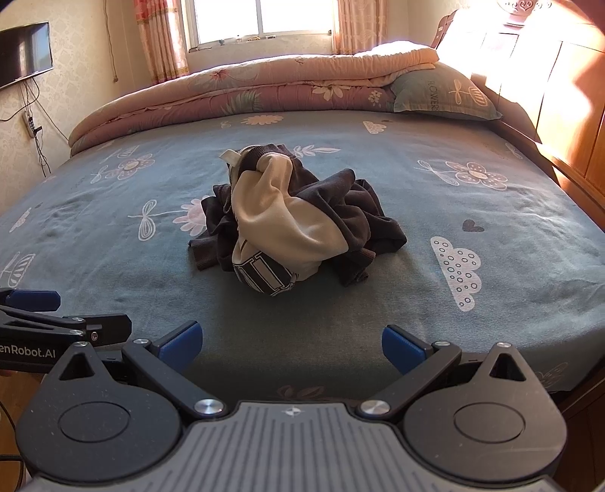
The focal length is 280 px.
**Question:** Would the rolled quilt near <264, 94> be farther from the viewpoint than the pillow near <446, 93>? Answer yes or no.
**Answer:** yes

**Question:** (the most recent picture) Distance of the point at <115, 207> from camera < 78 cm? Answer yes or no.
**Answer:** yes

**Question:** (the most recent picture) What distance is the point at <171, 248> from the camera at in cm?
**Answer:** 39.3

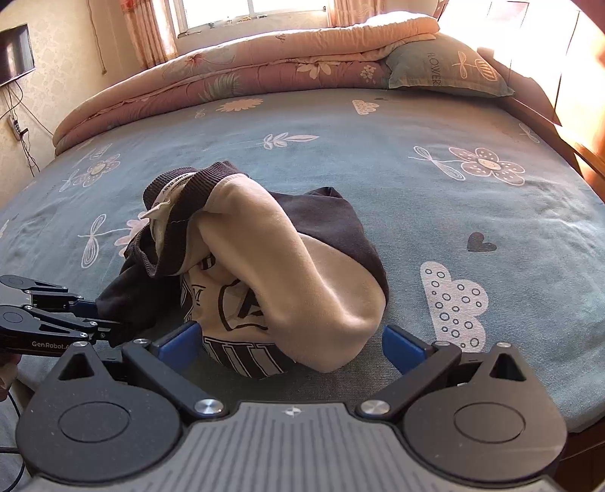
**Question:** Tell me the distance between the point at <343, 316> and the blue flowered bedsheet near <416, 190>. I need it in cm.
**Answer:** 28.3

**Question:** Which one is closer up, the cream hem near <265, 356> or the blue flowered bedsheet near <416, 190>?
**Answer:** cream hem

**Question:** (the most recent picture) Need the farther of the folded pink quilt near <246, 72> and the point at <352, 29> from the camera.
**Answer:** folded pink quilt near <246, 72>

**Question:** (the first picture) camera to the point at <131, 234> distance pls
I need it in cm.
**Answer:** 43.0

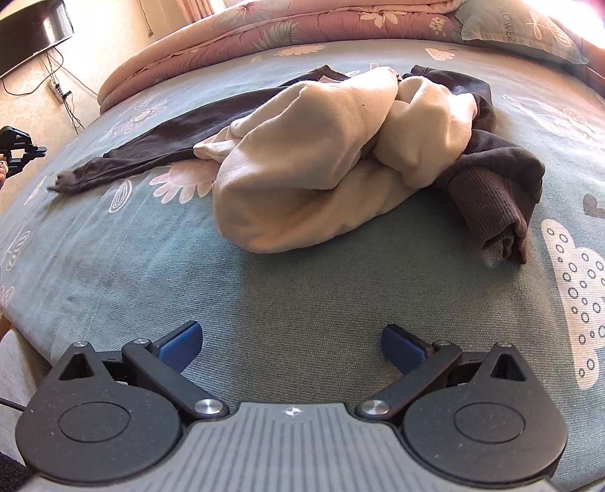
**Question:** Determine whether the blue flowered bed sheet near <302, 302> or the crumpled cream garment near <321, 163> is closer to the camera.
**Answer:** crumpled cream garment

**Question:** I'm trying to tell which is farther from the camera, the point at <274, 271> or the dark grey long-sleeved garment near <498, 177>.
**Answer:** point at <274, 271>

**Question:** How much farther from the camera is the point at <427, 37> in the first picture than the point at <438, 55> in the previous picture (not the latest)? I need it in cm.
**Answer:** 89.4

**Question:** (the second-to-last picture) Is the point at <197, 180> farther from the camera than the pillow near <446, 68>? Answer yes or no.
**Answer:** no

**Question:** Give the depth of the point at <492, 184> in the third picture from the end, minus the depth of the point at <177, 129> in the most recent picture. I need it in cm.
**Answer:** 9.1

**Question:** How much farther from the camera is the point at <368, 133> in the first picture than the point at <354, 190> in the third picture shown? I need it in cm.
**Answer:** 52.8

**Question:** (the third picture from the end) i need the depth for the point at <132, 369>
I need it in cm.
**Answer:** 7.2

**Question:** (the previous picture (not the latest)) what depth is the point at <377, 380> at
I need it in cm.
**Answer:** 19.9

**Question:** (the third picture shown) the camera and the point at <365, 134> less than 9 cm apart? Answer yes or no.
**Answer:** no

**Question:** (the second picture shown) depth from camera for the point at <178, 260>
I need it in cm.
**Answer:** 20.4

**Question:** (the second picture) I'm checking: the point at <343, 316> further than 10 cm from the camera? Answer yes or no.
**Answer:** yes

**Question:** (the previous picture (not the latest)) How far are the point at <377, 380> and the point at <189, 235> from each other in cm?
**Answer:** 18.2

